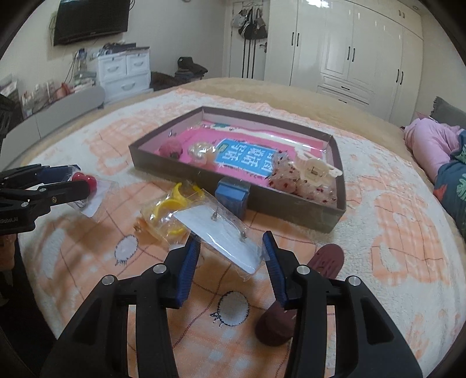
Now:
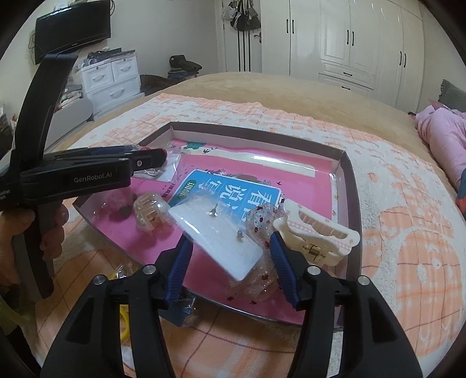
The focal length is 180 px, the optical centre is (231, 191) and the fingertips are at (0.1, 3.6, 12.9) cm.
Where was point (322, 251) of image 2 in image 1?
[319, 172]
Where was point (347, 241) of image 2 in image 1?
[333, 170]
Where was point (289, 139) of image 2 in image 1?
[293, 125]
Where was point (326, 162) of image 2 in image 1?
[319, 143]
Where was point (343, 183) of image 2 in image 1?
[331, 155]
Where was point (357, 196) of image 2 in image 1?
[341, 164]
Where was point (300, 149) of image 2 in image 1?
[300, 132]
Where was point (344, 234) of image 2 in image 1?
[331, 168]
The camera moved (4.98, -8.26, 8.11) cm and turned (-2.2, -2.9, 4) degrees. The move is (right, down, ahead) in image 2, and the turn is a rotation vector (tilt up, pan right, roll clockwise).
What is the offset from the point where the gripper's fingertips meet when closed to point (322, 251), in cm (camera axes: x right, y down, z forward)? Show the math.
Same point in image 1: (319, 172)
Lens distortion: too large to triangulate
Depth by eye ~ 11.5 cm
Right of the camera ~ 6.8 cm
Down from the camera ~ 4.4 cm
From the fingertips = (right, down, depth) - fingertips = (6.8, 4.4, 11.5) - (0.1, 3.6, 12.9) = (6.7, 0.8, -1.4) cm
Between the fingers? no
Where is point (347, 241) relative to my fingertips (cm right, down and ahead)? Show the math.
Same point in image 1: (333, 170)
Lens distortion: too large to triangulate
Depth by eye ~ 11.5 cm
Right of the camera ~ 9.1 cm
Down from the camera ~ 4.0 cm
From the fingertips = (right, down, depth) - fingertips = (9.1, 4.0, 11.5) - (0.1, 3.6, 12.9) = (9.0, 0.4, -1.4) cm
Between the fingers? no
